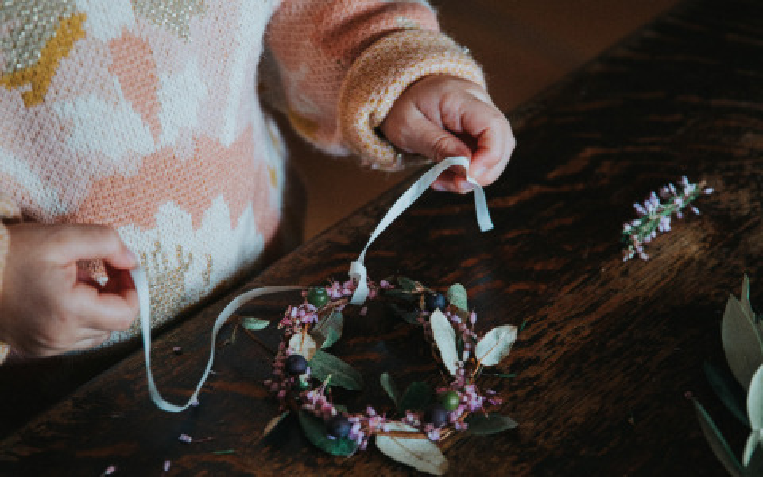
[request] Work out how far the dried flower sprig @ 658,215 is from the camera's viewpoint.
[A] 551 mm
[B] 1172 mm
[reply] A
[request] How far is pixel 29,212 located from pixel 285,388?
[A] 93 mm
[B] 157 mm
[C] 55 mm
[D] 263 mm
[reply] B
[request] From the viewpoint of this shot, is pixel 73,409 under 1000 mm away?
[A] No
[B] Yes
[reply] B
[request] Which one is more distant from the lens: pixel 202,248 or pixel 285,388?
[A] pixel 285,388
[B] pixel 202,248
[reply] B
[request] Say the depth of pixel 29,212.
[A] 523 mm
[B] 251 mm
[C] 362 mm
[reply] A
